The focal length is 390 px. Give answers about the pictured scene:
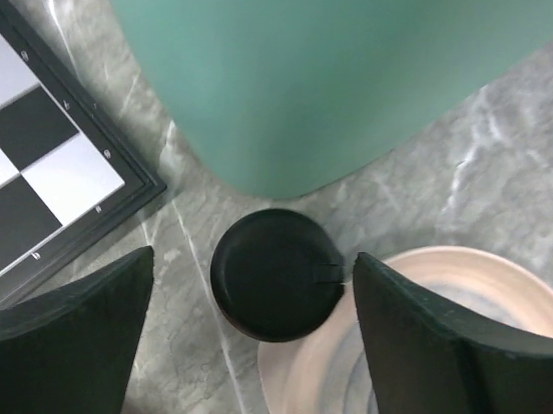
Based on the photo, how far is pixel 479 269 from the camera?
22.4 centimetres

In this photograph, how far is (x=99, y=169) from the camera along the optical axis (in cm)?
19.8

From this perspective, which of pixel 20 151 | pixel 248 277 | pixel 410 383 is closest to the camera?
pixel 410 383

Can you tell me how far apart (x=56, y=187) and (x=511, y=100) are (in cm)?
29.5

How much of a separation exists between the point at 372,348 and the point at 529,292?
151 millimetres

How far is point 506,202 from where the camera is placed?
0.258 meters

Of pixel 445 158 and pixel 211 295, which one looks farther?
pixel 445 158

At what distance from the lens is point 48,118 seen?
0.199 meters

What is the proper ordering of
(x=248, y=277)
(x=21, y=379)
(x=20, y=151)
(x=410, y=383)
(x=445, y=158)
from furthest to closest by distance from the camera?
(x=445, y=158) > (x=20, y=151) > (x=248, y=277) > (x=410, y=383) > (x=21, y=379)

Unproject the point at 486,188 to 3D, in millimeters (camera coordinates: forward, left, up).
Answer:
(257, -137, 12)

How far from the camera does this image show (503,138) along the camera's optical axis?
0.269 m

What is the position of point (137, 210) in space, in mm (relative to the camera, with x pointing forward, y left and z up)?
(200, 71, -2)

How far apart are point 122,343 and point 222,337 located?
0.095 meters

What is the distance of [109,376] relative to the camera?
0.110 m

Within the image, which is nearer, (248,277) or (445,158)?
(248,277)

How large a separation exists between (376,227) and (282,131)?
127 mm

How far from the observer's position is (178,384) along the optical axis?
0.200m

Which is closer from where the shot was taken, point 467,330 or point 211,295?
point 467,330

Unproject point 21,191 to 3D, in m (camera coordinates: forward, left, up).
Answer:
(0.189, 0.125, 0.008)

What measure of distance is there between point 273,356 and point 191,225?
0.084 metres

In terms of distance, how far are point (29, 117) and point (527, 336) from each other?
0.225m

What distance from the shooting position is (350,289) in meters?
0.210

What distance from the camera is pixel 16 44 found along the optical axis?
205mm
